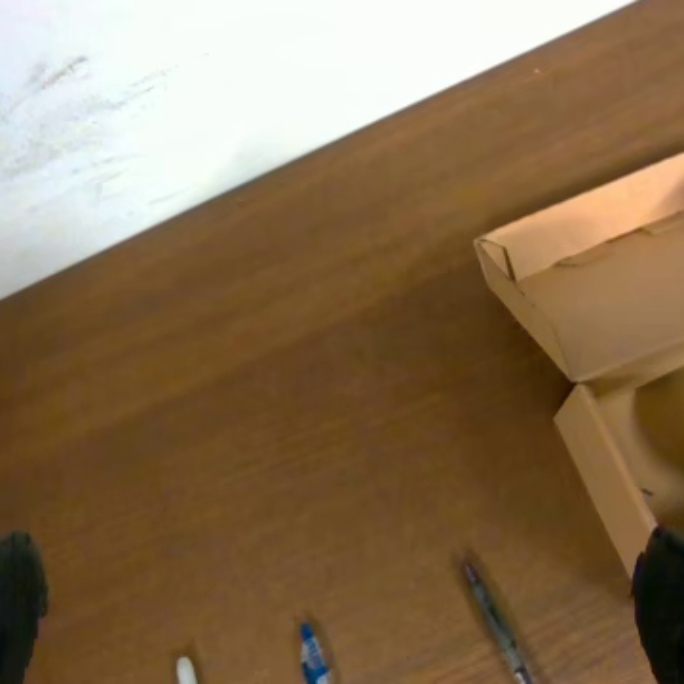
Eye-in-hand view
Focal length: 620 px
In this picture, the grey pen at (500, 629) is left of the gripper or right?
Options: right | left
right

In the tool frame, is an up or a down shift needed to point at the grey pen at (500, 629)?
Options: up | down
down

